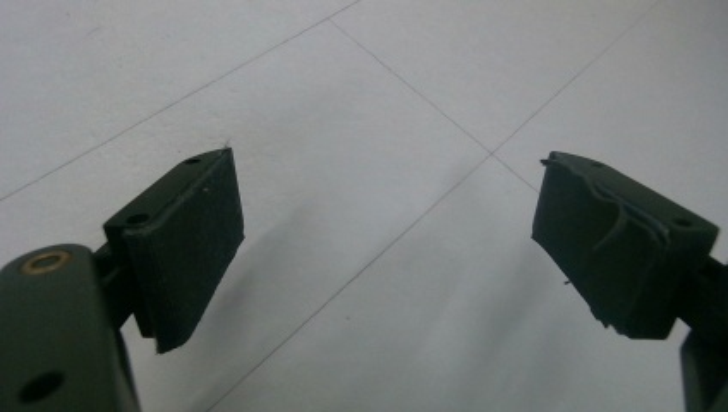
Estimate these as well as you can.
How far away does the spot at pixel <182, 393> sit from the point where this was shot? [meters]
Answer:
0.097 meters from the camera.
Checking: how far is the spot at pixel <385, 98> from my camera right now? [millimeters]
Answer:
Approximately 144 millimeters.
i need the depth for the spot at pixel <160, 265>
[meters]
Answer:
Close to 0.064 meters.
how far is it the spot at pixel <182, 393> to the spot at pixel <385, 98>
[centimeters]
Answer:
Around 11.6 centimeters, point to point.
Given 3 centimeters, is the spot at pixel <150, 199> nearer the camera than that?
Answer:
no
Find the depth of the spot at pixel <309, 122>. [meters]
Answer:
It's 0.137 meters away.
